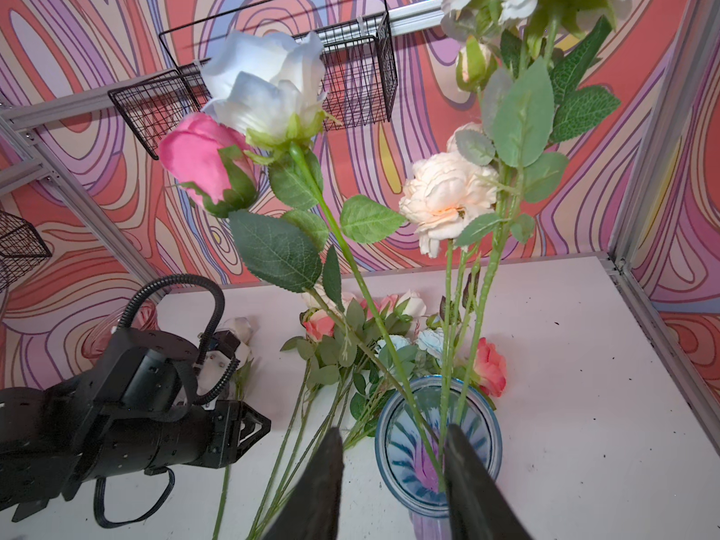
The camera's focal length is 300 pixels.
[request] What forward advance puts the fingertips level with the white flower seen at column 448, row 192?
[reply] approx. 136 millimeters
[request] to get to the vase, which way does the gripper go and how far on each axis
[reply] right 18 millimeters / down 166 millimeters / forward 93 millimeters
[request] Please say whether the white flower seen at column 448, row 192 lies to the right of the robot's hand.
[reply] yep
[request] Estimate the vertical offset, in the gripper's own frame, from the end-effector axis to the white flower seen at column 448, row 192.
[reply] up 41 millimeters
